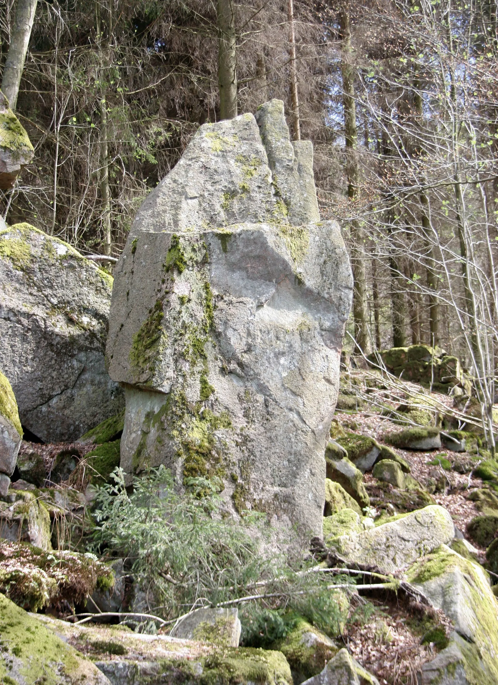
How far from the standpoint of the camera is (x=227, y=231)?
434 centimetres

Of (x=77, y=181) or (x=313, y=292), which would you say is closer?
(x=313, y=292)

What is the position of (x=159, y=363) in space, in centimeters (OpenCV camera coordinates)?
(-61, 14, 394)

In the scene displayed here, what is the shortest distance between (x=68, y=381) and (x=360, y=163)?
382 inches

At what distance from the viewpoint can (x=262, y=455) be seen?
397 cm

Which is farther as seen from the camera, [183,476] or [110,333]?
[110,333]

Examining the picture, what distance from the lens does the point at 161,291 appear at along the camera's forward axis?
418 centimetres

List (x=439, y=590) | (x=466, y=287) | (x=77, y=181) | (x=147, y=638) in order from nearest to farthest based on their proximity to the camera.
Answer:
(x=147, y=638), (x=439, y=590), (x=466, y=287), (x=77, y=181)

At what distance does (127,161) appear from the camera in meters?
10.8

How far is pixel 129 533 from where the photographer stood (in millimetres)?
3098

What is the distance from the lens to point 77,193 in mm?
10367

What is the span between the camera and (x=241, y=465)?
12.8ft

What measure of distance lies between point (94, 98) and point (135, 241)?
22.3 feet

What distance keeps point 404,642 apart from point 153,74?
10622 mm

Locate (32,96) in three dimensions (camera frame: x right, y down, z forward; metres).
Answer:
(-3.78, -4.30, 10.07)

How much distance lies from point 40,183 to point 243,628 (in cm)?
883

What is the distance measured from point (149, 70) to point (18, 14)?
131 inches

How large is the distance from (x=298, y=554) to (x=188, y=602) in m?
0.95

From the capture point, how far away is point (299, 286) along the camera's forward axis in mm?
4434

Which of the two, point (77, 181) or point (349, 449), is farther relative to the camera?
point (77, 181)

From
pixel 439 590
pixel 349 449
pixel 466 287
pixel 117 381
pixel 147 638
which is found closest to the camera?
pixel 147 638

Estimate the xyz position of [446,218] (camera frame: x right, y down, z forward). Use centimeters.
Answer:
(294, -184, 855)

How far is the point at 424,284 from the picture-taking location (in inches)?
634
